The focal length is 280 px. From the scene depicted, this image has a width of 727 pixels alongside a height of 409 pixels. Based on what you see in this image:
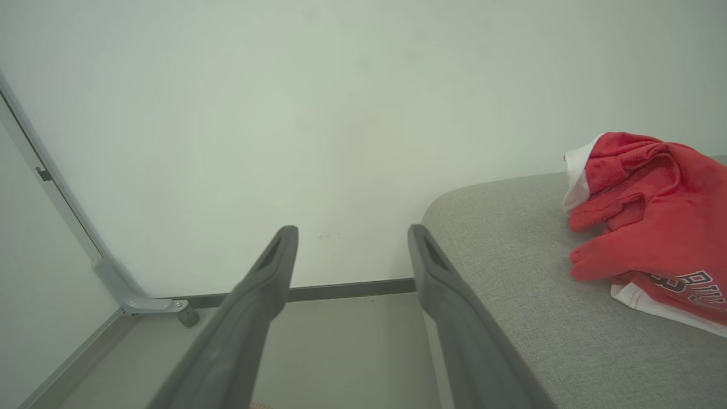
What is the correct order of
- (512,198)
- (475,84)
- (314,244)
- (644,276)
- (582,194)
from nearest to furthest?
(644,276)
(582,194)
(512,198)
(475,84)
(314,244)

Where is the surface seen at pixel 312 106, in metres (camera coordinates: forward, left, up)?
(0.554, 0.103, 0.238)

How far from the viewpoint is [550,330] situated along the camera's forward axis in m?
0.250

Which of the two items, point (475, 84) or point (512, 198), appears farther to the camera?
point (475, 84)

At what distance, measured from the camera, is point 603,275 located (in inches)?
9.80

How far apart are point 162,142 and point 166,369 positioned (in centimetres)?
53.6

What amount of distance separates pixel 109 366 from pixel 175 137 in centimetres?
64.1

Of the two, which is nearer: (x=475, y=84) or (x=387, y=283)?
(x=475, y=84)

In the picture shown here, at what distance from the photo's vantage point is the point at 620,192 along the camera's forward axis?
269 mm

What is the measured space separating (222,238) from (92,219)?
36.8cm

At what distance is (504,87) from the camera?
511 millimetres

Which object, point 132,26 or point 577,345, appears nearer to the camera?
point 577,345

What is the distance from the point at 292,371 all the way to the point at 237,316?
25.50 inches

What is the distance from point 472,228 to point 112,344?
100.8 centimetres

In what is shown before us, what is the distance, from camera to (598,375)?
0.209 m

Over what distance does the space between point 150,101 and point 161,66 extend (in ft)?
0.267

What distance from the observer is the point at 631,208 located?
0.843 ft

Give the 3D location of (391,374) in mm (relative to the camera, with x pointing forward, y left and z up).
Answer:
(584, -58, -315)

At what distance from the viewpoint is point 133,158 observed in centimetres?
63.8

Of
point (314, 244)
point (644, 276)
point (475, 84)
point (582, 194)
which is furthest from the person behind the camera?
point (314, 244)

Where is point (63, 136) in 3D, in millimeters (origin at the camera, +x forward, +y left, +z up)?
(619, 705, 211)

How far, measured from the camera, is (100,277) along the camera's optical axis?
0.753 meters

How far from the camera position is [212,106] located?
0.569 m
